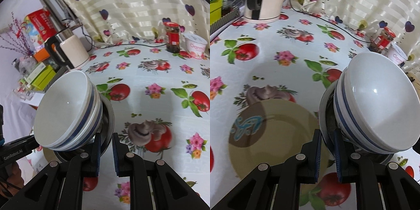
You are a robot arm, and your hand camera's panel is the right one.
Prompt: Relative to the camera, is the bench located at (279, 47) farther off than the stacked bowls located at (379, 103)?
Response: Yes

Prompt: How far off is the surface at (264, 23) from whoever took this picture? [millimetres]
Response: 322

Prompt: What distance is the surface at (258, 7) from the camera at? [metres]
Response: 0.257

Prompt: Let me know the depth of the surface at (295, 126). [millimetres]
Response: 188

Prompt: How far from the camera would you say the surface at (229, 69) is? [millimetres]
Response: 213

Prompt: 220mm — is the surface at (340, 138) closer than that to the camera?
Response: Yes

